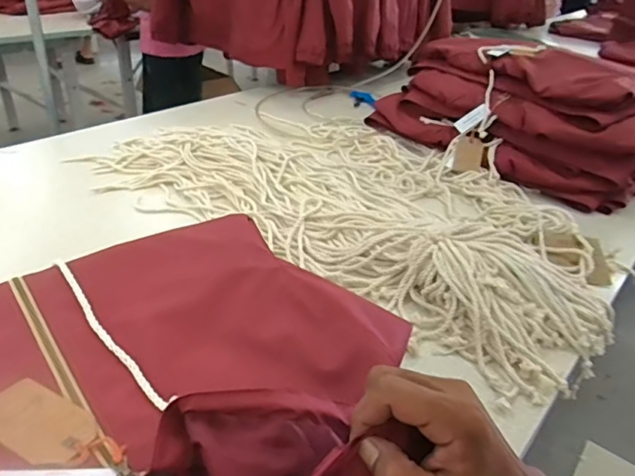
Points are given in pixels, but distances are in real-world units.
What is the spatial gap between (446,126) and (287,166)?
0.430 meters

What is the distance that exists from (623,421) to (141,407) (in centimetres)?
174.4

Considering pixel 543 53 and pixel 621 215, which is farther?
pixel 543 53

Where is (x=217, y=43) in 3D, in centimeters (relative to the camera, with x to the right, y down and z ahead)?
(-35.1, -68.4, 178.9)

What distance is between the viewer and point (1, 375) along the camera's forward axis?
0.443 m

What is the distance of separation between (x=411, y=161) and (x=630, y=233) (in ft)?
1.612

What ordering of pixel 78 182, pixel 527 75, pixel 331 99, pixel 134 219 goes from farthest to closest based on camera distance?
pixel 331 99 → pixel 527 75 → pixel 78 182 → pixel 134 219

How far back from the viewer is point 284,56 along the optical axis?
1.544 metres

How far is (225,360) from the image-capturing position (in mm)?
484

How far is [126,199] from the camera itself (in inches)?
38.92

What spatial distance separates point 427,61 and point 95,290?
1.149m

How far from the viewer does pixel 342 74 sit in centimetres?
206.1

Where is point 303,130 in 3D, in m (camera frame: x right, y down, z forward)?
(-0.039, -0.291, 1.383)

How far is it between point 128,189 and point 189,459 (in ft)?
2.462

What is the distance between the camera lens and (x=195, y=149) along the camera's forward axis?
1103 millimetres

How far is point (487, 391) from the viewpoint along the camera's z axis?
64.1 centimetres

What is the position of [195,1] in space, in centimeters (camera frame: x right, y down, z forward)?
(-42.6, -82.8, 177.9)

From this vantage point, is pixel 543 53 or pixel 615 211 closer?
pixel 615 211

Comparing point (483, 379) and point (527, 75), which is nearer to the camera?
point (483, 379)

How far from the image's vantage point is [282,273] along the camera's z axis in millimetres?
562

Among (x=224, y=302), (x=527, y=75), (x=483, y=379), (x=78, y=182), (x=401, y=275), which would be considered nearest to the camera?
(x=224, y=302)

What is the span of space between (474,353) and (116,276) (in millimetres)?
465

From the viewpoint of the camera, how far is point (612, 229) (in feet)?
3.654
